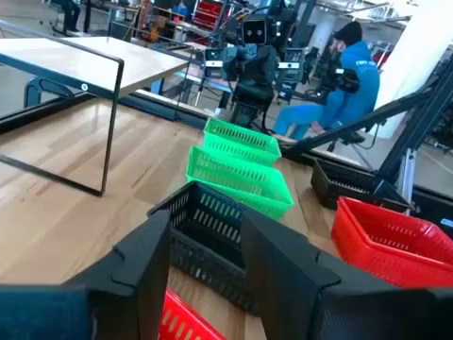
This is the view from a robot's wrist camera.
Prompt: Which way in the image should the gripper move, vertically, to back off from the red basket at 402,263? Reply with up or down.
Response: up

Prompt: The black basket at 205,212 is the destination. Which way should the red basket at 402,263 be pushed: left or right?
Response: left

Prompt: If the red basket at 402,263 were picked up and set down at the green basket at 251,182, which way would it have moved across the image: left or right?
Response: left

Prompt: To get the red basket at 402,263 onto the green basket at 251,182, is the required image direction down or up?
Response: up

